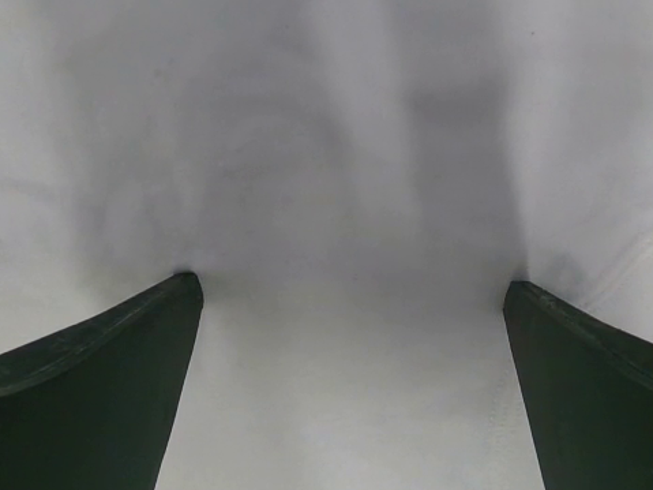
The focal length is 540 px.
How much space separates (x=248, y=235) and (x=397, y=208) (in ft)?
0.133

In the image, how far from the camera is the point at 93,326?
0.342 ft

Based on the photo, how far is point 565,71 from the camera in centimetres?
12.4

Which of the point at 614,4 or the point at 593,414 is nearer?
the point at 593,414

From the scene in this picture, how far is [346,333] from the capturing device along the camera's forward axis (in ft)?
0.510

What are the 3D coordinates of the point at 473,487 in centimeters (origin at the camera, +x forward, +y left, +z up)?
(17.4, -4.8, -7.9)

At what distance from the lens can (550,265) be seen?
14.3cm

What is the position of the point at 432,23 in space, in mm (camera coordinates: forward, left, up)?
(122, -25, 52)

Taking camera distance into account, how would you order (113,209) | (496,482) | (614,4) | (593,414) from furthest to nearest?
(496,482), (113,209), (614,4), (593,414)

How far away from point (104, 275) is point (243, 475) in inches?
3.11

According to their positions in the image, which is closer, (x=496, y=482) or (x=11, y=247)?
(x=11, y=247)

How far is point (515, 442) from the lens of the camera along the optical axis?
0.166 m

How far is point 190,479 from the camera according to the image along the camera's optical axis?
17.9 centimetres

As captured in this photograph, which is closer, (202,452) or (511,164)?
(511,164)

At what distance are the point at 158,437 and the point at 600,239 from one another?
4.79 inches

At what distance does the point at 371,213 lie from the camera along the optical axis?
0.464 feet

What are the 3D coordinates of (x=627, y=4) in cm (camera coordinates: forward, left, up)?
(11.8, -7.0, 5.6)

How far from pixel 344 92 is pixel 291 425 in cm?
10.2

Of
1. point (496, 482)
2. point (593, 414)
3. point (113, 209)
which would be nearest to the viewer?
point (593, 414)

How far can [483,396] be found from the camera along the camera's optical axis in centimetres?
16.1

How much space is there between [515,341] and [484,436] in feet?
0.149

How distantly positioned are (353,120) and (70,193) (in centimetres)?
7.7

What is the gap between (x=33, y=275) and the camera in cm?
15.4
